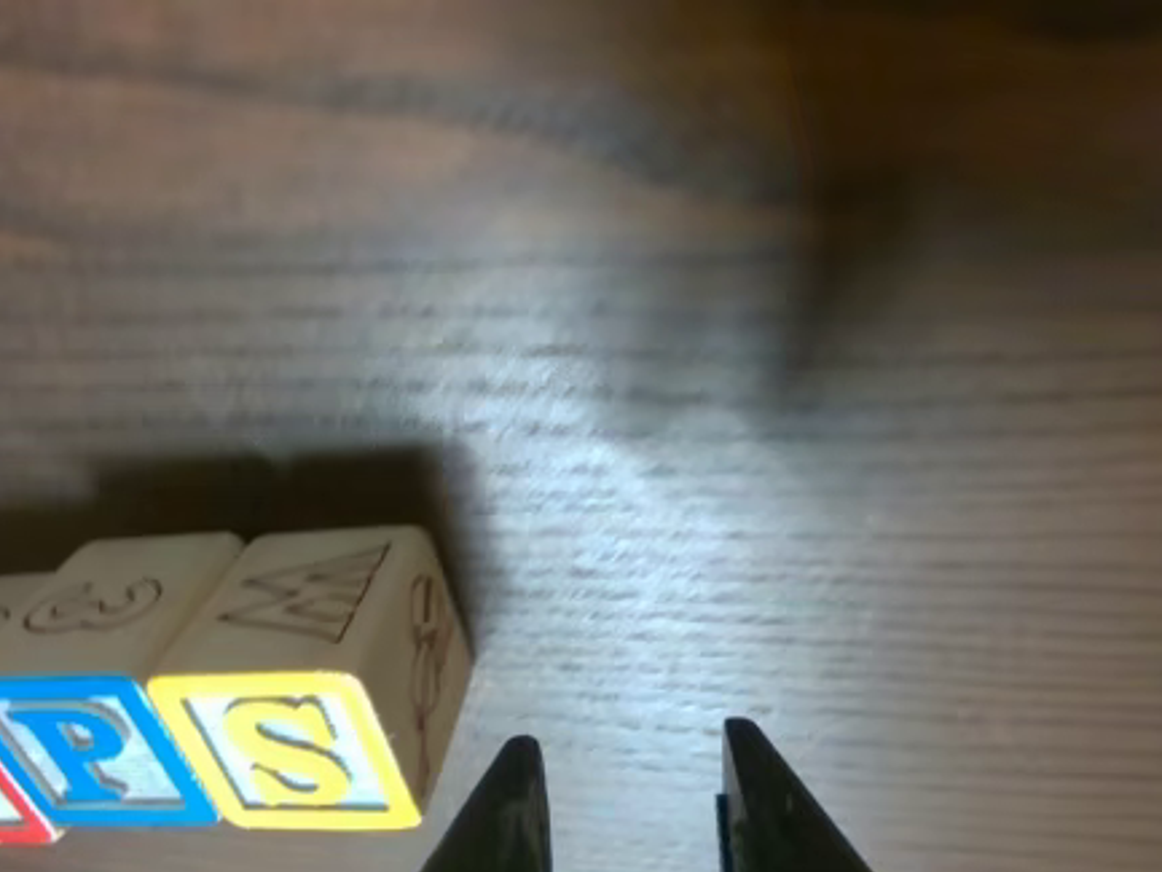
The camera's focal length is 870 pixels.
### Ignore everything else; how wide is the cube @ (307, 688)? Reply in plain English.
Just about 1.7 inches.

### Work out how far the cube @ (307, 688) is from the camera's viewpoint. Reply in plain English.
Roughly 4.2 inches.

